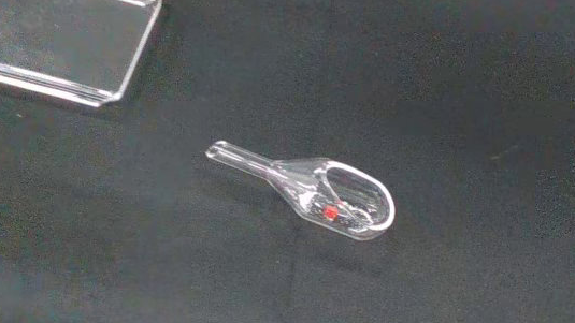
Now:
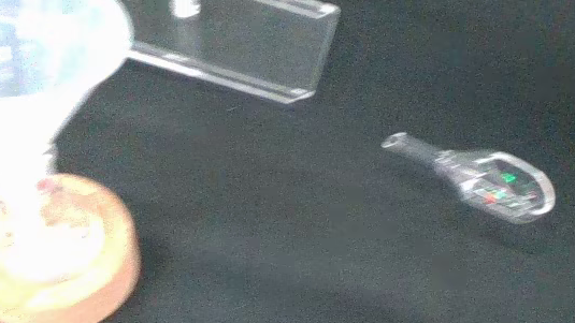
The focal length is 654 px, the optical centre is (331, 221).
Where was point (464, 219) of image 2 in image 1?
[298, 238]
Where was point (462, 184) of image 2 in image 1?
[298, 196]
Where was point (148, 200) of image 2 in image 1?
out of view
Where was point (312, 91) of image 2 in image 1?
[125, 92]
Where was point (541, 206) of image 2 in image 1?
[383, 220]
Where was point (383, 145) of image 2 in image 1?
[205, 154]
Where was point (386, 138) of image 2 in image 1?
[209, 147]
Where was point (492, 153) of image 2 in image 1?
[331, 163]
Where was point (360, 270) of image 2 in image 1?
[164, 308]
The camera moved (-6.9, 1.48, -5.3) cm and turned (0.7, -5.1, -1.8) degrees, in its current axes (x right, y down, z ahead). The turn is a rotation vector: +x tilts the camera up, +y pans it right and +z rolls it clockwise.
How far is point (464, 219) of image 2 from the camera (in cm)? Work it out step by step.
Match in image 1: (298, 238)
Lens distortion: small
Without the rotation = (298, 238) rotated by (-0.7, 5.1, 1.8) degrees = (356, 246)
Disparity in x = 356 - 464 = -108 px
Pixels from centre = 356 - 331 = 25 px
Depth = (focal length × move right - pixels from centre × move ahead) / disparity = (654 × (-6.9) - 25 × (-5.3)) / (-108) = (-4512.6 - (-132.5)) / (-108) = -4380.1 / (-108) = 40.6 cm
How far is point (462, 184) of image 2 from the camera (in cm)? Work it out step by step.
Match in image 1: (298, 196)
Lens distortion: small
Without the rotation = (298, 196) rotated by (-0.7, 5.1, 1.8) degrees = (357, 204)
Disparity in x = 357 - 462 = -105 px
Pixels from centre = 357 - 331 = 26 px
Depth = (focal length × move right - pixels from centre × move ahead) / disparity = (654 × (-6.9) - 26 × (-5.3)) / (-105) = (-4512.6 - (-137.8)) / (-105) = -4374.8 / (-105) = 41.7 cm
